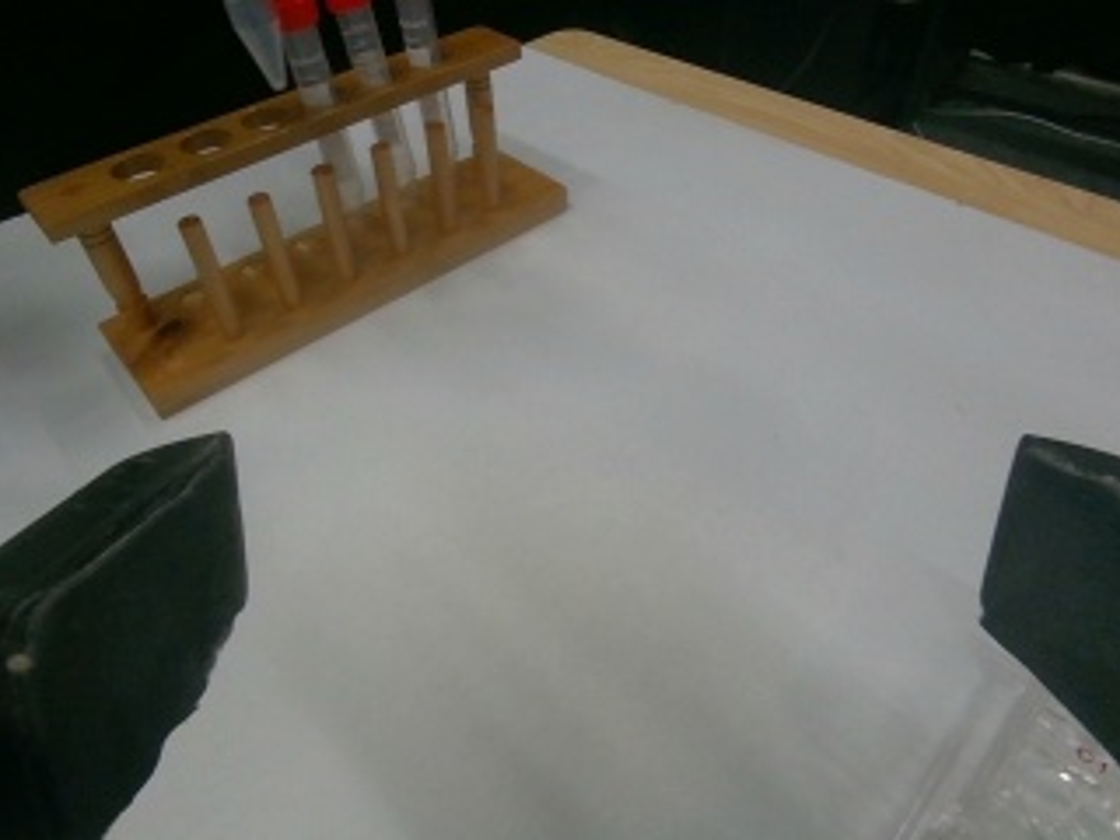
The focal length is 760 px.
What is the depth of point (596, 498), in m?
0.290
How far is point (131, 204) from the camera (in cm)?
30.3
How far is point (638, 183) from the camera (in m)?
0.447
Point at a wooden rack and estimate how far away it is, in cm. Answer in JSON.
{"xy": [194, 337], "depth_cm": 34.6}
